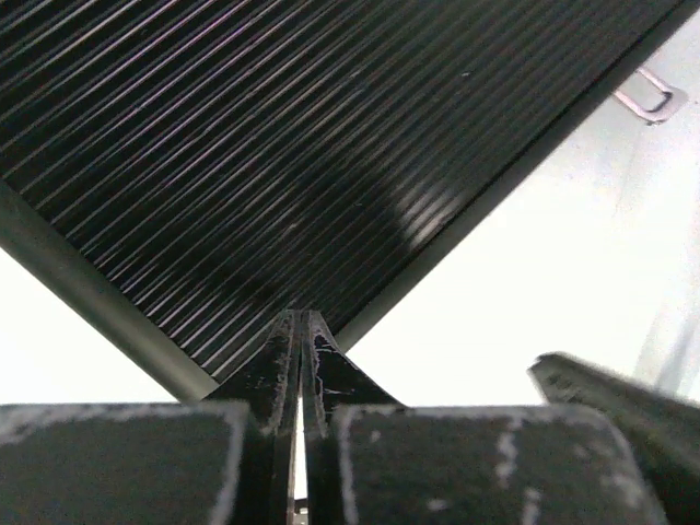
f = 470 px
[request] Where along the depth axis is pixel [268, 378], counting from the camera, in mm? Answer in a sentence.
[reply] The distance from the camera to pixel [268, 378] is 87 mm.
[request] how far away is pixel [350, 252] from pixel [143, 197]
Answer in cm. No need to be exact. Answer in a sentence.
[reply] The distance separating pixel [143, 197] and pixel [350, 252] is roughly 8 cm.
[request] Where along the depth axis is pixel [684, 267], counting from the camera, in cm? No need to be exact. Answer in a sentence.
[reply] Pixel [684, 267] is at a depth of 45 cm.
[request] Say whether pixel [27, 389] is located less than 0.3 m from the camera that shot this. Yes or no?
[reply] Yes
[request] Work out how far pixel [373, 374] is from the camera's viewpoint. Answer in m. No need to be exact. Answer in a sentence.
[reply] Pixel [373, 374] lies at roughly 0.28 m from the camera.
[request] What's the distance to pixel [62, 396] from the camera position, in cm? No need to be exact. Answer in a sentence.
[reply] The estimated depth of pixel [62, 396] from the camera is 19 cm.
